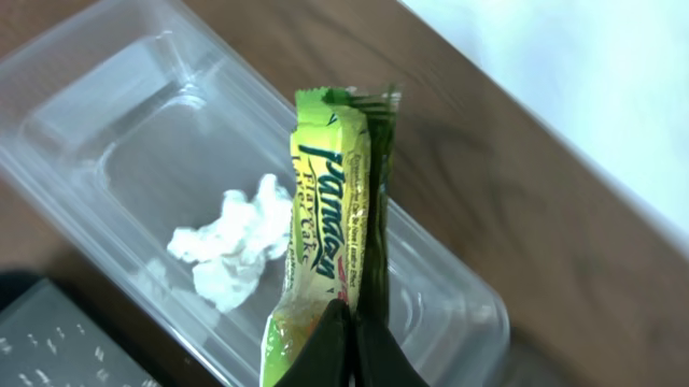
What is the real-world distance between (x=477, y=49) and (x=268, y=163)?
0.807ft

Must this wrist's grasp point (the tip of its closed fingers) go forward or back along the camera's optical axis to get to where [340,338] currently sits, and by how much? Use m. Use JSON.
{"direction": "back", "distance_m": 0.025}

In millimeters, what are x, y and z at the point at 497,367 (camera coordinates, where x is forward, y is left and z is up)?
(302, -131, -150)

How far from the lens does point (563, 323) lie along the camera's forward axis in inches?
12.77

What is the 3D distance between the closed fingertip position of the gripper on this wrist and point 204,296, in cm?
19.2

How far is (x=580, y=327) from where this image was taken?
0.327m

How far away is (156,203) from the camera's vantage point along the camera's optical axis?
0.918 feet

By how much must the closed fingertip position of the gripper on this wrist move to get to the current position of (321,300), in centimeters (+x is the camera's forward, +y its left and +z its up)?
(-0.1, 0.6, 0.5)

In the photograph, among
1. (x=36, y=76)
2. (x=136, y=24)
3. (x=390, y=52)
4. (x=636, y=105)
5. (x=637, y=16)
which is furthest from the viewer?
(x=390, y=52)

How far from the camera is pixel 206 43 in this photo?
320 millimetres

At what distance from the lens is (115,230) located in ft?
0.891

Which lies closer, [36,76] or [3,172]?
[36,76]

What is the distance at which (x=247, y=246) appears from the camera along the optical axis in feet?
0.865

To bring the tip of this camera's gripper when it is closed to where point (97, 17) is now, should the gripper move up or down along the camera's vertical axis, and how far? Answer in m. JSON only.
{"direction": "up", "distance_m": 0.140}

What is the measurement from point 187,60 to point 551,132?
1.203ft

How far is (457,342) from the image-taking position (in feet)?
0.978

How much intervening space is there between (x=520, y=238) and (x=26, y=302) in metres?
0.412

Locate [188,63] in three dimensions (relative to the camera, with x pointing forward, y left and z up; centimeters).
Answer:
(29.7, 13.6, 11.2)

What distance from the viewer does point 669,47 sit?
0.252m

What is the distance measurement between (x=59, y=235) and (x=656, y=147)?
0.503m

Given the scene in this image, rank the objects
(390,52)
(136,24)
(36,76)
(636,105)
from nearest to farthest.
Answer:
(36,76)
(136,24)
(636,105)
(390,52)

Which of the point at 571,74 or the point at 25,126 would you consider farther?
the point at 571,74

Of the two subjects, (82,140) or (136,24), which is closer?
(136,24)

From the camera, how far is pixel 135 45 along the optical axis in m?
0.237

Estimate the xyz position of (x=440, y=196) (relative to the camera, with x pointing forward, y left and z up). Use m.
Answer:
(0.333, -0.089, -0.002)

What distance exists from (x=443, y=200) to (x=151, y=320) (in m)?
0.265

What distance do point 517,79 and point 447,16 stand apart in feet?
0.316
